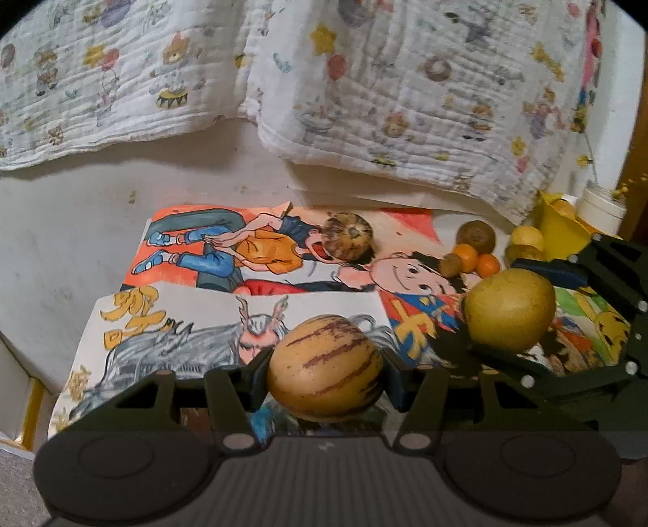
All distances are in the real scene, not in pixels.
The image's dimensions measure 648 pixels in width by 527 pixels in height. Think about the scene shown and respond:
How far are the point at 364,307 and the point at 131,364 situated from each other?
7.59 inches

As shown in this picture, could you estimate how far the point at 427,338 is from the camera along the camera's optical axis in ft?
0.810

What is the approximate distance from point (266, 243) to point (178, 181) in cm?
14.2

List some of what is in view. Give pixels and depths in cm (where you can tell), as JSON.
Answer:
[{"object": "mottled brown round fruit", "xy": [349, 237], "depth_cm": 30.2}, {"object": "brown kiwi-like fruit", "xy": [476, 235], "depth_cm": 34.1}, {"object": "white jar", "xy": [602, 207]}, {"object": "yellow container", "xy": [561, 227], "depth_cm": 33.6}, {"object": "printed quilted cloth", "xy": [405, 101], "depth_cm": 28.3}]

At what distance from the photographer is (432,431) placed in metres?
0.065

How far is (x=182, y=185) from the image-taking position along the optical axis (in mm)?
326

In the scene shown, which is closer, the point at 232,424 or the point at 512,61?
the point at 232,424

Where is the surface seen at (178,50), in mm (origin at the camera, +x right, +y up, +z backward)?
(-144, 222, -199)

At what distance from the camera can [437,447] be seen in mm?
59

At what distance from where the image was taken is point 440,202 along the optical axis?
0.391 metres

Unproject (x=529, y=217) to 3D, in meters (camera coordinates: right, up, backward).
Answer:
(0.347, 0.110, -0.422)

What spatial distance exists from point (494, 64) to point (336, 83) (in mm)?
219

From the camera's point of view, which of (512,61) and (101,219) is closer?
(512,61)

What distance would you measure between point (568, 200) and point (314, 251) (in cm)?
45.1

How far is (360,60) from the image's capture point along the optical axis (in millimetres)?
235

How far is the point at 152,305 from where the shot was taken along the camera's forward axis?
0.686ft

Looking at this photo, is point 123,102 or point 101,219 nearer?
point 123,102

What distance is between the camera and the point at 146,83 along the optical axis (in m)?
0.217
